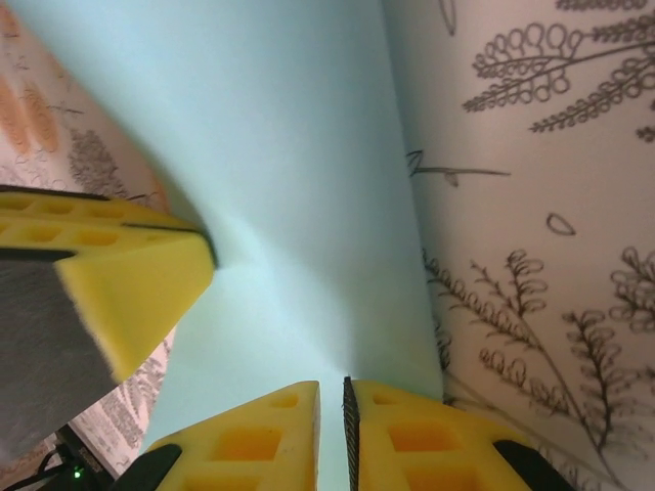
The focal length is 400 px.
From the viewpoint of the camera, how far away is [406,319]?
80 millimetres

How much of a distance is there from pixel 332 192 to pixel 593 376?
0.055 m

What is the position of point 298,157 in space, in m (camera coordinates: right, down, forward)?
(-0.007, -0.018, 0.081)

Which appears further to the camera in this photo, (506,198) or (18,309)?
(18,309)

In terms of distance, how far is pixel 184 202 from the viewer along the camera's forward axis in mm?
120

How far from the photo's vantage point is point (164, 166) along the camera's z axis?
0.393 ft

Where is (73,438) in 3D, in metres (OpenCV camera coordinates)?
(-0.286, 0.215, 0.439)

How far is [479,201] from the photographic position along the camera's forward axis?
65 millimetres

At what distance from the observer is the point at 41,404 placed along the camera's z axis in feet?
0.306

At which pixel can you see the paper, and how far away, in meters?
(296,184), 0.084 meters

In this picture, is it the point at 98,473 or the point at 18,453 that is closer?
the point at 18,453

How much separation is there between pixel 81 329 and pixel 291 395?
51 millimetres

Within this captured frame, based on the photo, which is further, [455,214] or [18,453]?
[18,453]

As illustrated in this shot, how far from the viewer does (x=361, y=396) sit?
80 millimetres

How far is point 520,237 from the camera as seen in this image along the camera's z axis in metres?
0.063

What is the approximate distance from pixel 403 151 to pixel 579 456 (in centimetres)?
6.2

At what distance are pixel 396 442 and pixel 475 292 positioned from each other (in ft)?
0.099

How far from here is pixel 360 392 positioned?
0.267ft
